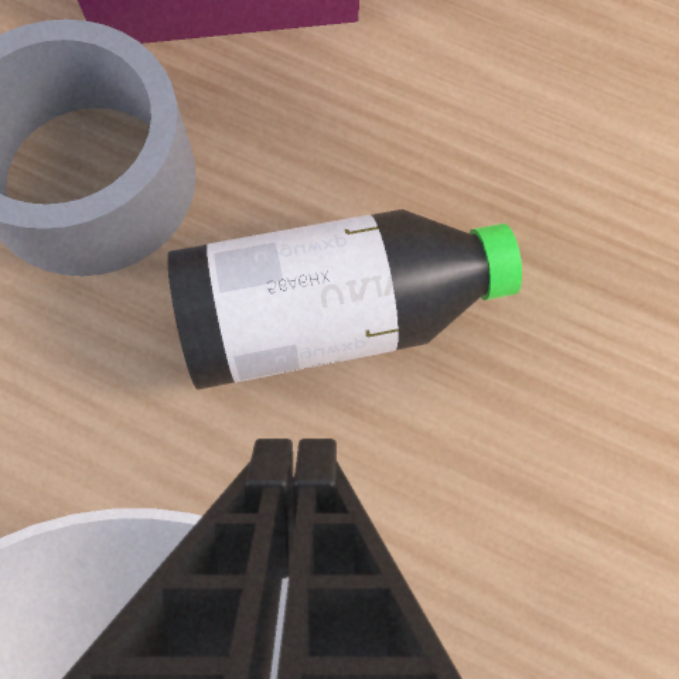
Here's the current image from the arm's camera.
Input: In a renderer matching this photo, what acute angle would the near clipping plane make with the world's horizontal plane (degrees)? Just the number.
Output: 17
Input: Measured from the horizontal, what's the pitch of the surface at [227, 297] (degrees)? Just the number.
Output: 9
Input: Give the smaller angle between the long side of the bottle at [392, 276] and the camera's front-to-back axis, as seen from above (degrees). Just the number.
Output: 74
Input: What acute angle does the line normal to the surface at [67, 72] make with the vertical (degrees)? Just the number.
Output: 90
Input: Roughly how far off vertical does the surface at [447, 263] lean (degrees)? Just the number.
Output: 58
